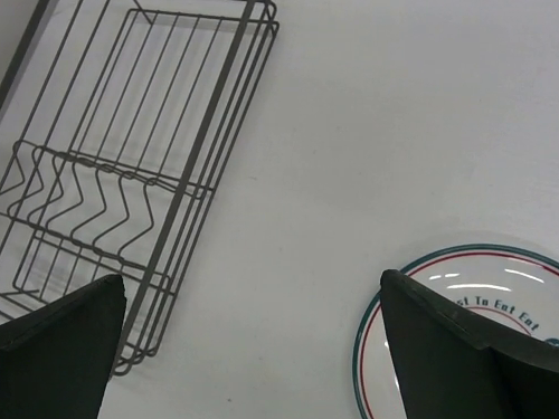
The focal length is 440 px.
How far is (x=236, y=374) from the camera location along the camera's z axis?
15.85 inches

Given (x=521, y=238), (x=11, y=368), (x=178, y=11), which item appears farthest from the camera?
(x=178, y=11)

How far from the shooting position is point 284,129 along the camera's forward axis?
0.456 m

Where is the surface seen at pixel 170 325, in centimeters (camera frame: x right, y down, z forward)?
(-10.9, 11.6, 43.6)

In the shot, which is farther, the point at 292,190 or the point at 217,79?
the point at 217,79

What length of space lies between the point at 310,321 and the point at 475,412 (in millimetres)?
321

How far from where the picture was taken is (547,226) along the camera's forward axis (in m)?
0.359

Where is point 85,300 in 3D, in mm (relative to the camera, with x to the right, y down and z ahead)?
(-52, 24, 115)

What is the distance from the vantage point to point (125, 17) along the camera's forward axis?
563 mm

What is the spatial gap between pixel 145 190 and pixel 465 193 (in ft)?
1.063

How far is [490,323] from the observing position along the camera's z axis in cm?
9.6

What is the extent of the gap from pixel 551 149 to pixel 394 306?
31.8 centimetres

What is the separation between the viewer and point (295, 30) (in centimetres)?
48.3

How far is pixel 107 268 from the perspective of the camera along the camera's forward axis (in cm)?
47.4

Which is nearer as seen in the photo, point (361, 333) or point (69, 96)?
point (361, 333)

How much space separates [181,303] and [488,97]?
0.347m

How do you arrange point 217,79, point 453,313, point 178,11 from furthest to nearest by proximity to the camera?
point 178,11, point 217,79, point 453,313

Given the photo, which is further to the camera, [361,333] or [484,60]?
[484,60]

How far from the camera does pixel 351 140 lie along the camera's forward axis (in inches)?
16.93

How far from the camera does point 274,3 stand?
0.486m

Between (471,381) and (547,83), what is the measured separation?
1.282 feet

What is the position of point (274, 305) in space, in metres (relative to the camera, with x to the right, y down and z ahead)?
(-0.005, 0.090, 0.409)

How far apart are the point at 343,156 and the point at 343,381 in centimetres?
20.5
